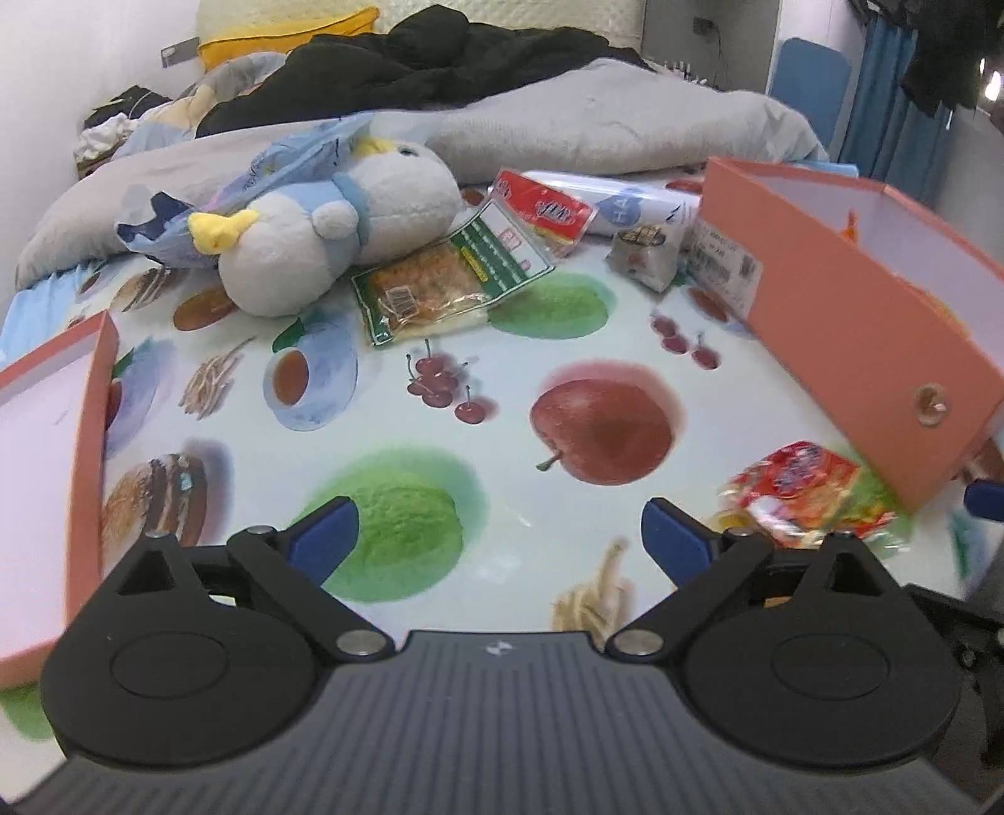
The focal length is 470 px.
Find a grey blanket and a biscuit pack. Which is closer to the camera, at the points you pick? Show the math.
Grey blanket: at (597, 126), depth ≈ 55.6 cm
Biscuit pack: at (438, 289), depth ≈ 35.1 cm
Comparison: 35.1 < 55.6
Answer: biscuit pack
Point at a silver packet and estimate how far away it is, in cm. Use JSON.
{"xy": [646, 253], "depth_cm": 37.1}
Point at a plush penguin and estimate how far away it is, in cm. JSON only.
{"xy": [332, 245], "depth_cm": 31.9}
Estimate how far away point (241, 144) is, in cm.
50.3
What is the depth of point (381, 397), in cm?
29.2
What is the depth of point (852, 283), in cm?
23.6
